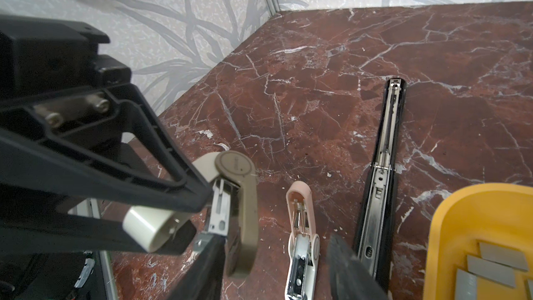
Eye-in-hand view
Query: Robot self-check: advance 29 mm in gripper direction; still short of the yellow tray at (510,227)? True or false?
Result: true
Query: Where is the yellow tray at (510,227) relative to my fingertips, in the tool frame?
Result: right 192 mm, down 57 mm and forward 52 mm
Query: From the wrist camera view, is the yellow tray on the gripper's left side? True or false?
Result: false
